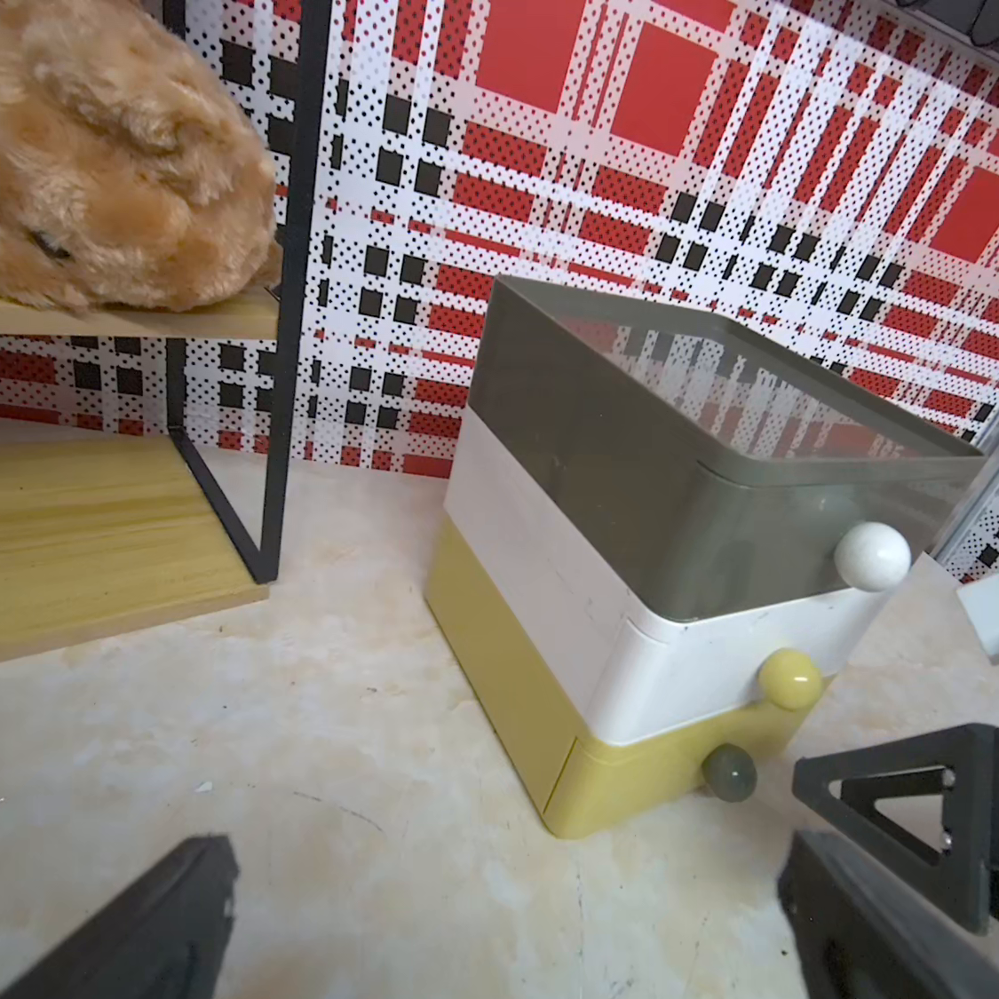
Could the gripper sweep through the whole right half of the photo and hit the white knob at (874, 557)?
yes
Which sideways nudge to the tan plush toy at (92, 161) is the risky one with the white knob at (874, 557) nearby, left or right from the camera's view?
right
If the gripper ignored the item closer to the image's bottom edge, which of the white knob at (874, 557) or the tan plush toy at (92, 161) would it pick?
the tan plush toy
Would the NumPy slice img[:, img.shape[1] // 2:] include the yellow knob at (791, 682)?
yes
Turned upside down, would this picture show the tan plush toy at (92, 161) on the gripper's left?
no
